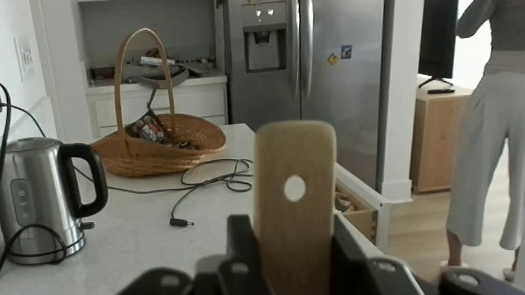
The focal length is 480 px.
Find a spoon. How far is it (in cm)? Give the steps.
Position in the image: (295, 239)
Edge pixels: (253, 233), (331, 236)
Apparent span = √((331 − 253)² + (236 − 233)²) = 78 px
Physical span ≈ 2.3 cm
Depth = focal length × physical span / apparent span = 480 × 2.3 / 78 = 14.2 cm
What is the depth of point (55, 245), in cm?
78.2
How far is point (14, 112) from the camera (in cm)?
112.6
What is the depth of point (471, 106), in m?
1.969
